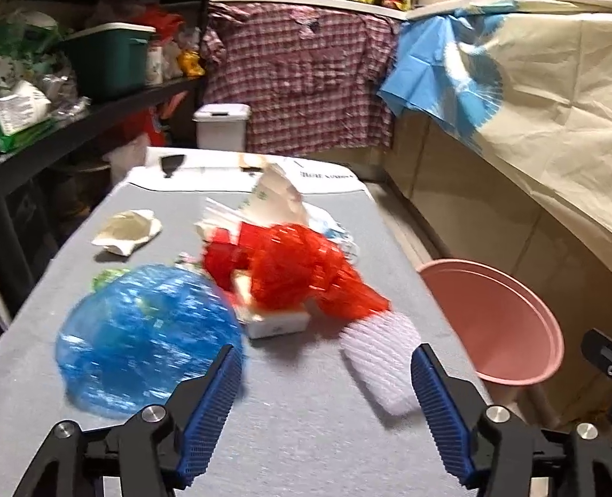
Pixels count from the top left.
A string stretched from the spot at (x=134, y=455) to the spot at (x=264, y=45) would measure 55 inches.
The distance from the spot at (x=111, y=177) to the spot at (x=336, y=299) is 25 inches.
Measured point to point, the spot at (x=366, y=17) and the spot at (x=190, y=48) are 28 inches apart.
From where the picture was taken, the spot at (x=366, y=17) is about 43 inches away.
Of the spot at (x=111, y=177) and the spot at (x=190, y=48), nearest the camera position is the spot at (x=111, y=177).
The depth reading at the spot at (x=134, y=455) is 2 inches.
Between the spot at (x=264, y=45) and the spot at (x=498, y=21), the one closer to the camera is the spot at (x=498, y=21).
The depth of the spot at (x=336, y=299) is 11 inches.
